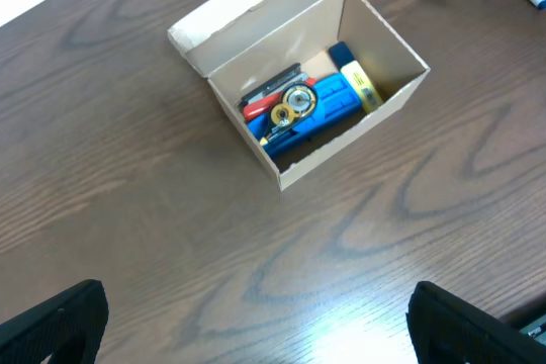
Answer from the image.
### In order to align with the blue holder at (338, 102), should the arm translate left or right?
Right

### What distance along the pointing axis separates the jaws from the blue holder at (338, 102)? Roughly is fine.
34 centimeters

